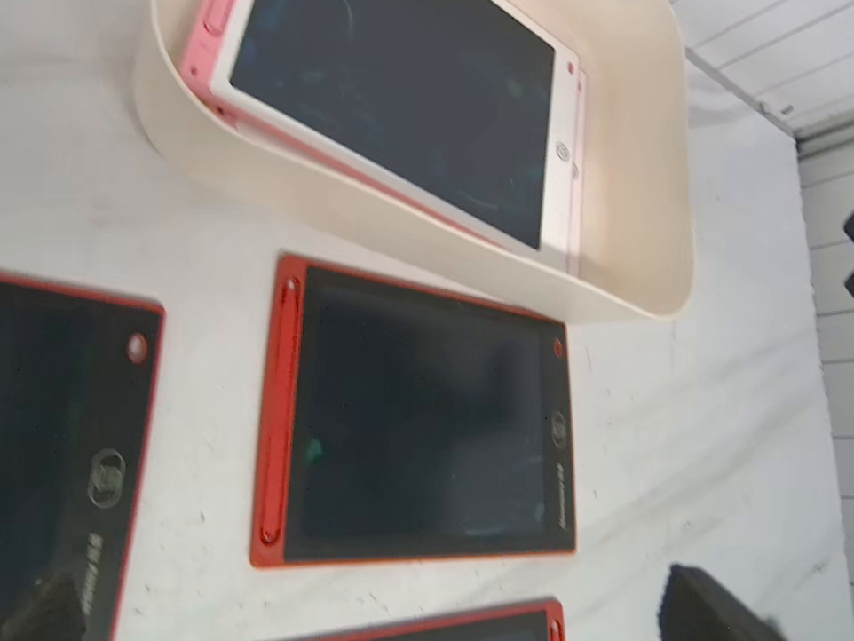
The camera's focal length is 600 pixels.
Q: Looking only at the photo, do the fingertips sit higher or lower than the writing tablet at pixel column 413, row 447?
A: The fingertips are lower in the photo.
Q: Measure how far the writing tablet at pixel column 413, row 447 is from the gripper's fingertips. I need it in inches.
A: The gap is 9.7 inches.
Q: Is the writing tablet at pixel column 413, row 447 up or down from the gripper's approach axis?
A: Go down.
